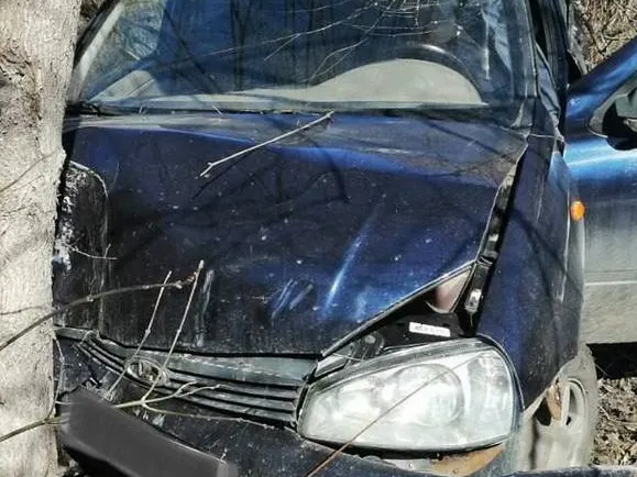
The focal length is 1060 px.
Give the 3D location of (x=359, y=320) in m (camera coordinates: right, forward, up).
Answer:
(0.10, 2.55, -0.20)

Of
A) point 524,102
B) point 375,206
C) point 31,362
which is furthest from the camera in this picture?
point 524,102

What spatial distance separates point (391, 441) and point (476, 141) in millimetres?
1053

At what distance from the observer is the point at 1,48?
2.23m

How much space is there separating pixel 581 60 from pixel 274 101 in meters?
1.71

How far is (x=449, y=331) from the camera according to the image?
2.62 m

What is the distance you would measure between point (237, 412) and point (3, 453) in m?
0.56

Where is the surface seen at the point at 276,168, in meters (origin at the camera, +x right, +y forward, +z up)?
(-0.12, 2.97, 0.20)

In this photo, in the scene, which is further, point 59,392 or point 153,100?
point 153,100

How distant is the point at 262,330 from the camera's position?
2.60 metres

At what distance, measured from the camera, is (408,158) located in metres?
3.00

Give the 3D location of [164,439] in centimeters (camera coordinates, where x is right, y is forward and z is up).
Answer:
(-37, 252, -48)

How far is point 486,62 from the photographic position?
3503 mm

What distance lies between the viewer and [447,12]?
364 centimetres

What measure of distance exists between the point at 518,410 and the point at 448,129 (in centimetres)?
102

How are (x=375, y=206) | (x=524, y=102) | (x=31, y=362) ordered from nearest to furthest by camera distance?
1. (x=31, y=362)
2. (x=375, y=206)
3. (x=524, y=102)

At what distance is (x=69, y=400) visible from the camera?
266 centimetres

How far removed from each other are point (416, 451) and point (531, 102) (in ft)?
4.48

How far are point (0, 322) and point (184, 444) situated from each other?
1.73ft

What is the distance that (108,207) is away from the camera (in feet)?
9.64

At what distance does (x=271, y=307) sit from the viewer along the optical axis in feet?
8.55

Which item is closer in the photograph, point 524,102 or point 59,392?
point 59,392

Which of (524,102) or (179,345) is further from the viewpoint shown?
(524,102)
